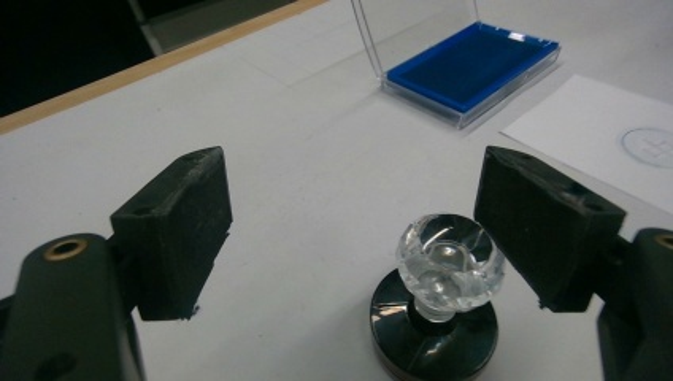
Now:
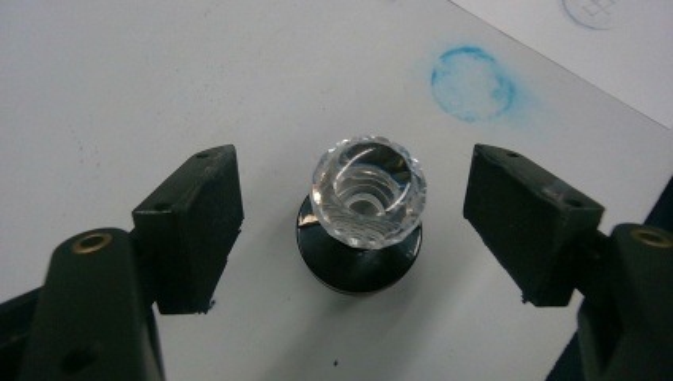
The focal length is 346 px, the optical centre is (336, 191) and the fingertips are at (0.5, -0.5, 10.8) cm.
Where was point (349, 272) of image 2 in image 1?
[423, 355]
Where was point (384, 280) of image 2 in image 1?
[460, 370]
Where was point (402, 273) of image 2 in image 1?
[479, 370]
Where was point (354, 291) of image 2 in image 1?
[426, 378]
